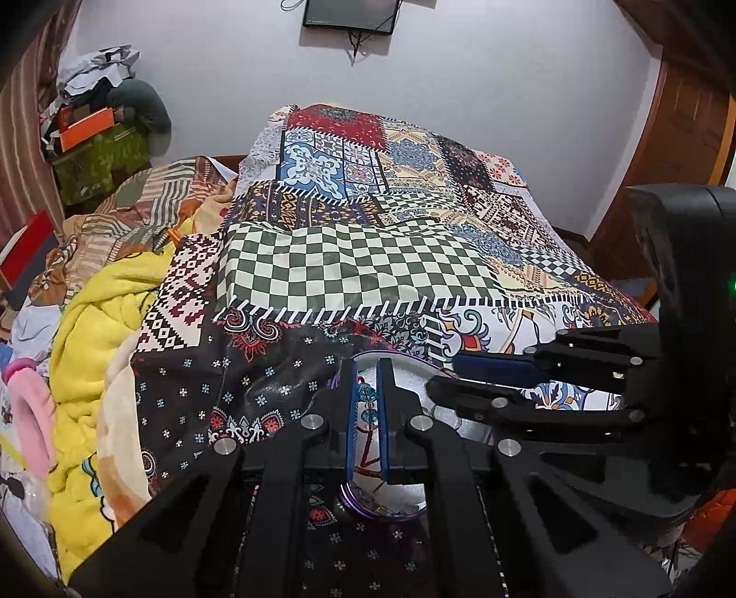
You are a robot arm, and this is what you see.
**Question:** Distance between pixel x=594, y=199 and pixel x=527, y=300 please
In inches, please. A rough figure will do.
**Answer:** 89

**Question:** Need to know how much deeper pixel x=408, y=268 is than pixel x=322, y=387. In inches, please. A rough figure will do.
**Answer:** 3

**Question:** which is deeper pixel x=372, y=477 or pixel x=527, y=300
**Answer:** pixel x=527, y=300

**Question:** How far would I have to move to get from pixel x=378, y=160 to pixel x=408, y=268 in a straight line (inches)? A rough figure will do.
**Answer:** 17

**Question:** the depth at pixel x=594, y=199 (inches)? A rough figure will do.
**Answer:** 64

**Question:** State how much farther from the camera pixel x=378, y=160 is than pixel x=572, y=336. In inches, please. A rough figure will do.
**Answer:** 17

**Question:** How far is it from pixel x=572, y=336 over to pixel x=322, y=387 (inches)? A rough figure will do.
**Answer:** 6

